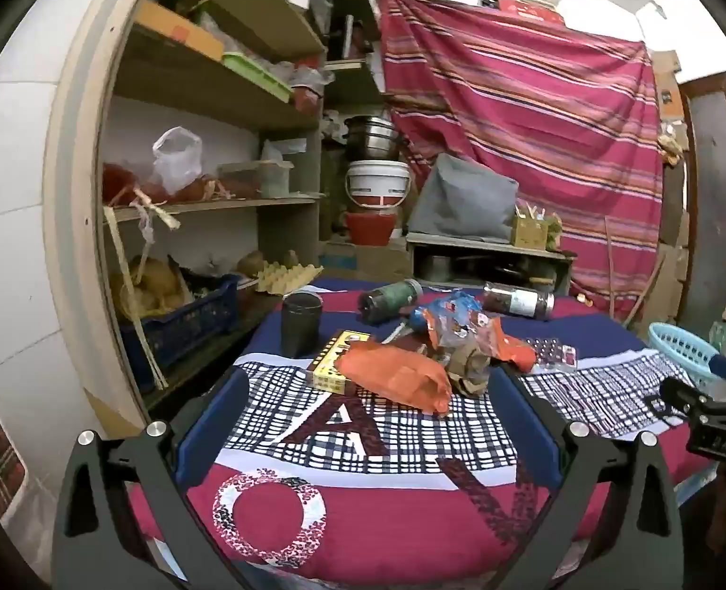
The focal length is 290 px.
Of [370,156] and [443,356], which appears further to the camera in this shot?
[370,156]

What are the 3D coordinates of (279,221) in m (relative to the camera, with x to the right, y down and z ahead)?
(-0.332, -0.289, 1.103)

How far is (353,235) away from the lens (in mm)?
1174

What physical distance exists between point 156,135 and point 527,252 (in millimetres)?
1356

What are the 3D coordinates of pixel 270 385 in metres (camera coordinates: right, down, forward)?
(-0.107, 0.106, 0.317)

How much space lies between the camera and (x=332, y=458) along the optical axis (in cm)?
22.6

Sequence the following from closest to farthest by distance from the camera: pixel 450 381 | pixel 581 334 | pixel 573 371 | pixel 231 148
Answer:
pixel 450 381
pixel 573 371
pixel 581 334
pixel 231 148

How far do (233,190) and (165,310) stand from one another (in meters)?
0.364

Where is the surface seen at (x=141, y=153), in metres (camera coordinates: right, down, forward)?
(-0.544, -0.341, 0.498)

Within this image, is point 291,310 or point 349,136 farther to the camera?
point 349,136

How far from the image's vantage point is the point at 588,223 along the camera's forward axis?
4.314 ft

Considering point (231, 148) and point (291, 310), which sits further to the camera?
point (231, 148)

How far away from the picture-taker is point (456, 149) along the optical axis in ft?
4.312

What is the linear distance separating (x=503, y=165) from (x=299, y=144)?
1.048 meters

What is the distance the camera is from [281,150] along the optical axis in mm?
999

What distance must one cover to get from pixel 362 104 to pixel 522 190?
987mm

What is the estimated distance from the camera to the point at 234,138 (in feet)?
2.777

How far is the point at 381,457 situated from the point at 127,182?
0.488m

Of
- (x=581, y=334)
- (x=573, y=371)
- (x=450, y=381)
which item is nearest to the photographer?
(x=450, y=381)

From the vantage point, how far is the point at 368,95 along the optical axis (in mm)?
1245

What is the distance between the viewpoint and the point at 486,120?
1244 mm

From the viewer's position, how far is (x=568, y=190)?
1268 mm

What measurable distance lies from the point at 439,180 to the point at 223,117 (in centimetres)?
93.2
